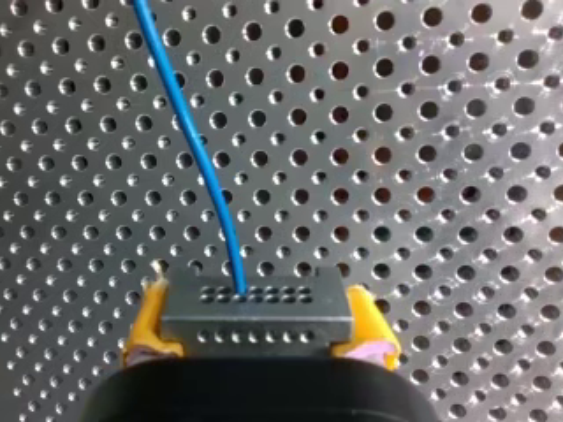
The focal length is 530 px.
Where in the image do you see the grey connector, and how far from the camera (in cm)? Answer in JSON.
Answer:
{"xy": [255, 306], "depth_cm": 11.4}

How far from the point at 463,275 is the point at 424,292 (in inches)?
0.82

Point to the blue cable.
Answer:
[199,150]

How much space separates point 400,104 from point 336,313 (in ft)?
0.538

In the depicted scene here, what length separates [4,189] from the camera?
296 millimetres

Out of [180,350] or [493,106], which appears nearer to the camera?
[180,350]

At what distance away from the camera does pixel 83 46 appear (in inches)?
10.51

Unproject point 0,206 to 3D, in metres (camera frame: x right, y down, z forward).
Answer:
(-0.163, -0.003, 0.300)

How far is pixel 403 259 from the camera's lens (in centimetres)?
27.4

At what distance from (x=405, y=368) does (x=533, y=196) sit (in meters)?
0.110

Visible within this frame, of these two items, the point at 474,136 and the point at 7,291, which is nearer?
the point at 474,136

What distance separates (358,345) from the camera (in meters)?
0.112

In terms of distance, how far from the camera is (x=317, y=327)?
11.1 cm

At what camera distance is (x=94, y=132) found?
0.279m

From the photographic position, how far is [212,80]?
0.264 metres

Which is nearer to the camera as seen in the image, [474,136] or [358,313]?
[358,313]

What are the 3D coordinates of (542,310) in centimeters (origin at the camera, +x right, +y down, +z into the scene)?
(13.0, 5.0, 27.2)

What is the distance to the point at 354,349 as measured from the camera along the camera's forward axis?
112 mm

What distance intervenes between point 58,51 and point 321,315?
22.7 cm
